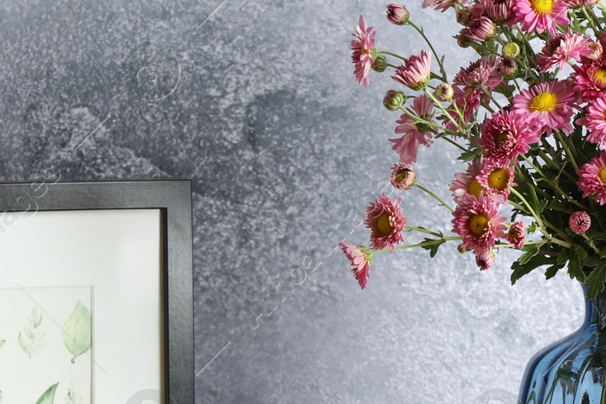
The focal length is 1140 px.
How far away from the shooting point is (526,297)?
102cm

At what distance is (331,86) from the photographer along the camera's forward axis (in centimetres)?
102

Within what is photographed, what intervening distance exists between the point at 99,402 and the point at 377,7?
417 mm

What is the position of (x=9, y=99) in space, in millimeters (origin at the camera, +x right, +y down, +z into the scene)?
(-255, -89, 1002)

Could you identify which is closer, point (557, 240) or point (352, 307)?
point (557, 240)

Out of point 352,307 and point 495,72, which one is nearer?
point 495,72

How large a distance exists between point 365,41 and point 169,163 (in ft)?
0.83

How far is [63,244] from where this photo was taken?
3.02ft

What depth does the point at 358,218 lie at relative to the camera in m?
1.02

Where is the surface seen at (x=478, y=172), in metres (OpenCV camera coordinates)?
(0.12, -0.02, 0.77)

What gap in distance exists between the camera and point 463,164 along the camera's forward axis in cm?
101

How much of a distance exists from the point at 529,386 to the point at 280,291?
0.27 m

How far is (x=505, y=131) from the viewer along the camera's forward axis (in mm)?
760

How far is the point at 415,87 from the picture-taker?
0.82 metres

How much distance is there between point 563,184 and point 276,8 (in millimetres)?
340

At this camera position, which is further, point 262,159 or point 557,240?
point 262,159

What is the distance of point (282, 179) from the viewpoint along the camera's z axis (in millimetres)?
1022

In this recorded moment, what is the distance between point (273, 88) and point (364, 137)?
92 mm

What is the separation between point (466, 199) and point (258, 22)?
327 mm

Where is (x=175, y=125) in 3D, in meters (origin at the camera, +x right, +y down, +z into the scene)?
(-0.11, -0.07, 1.01)

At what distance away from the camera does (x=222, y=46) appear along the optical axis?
3.33ft
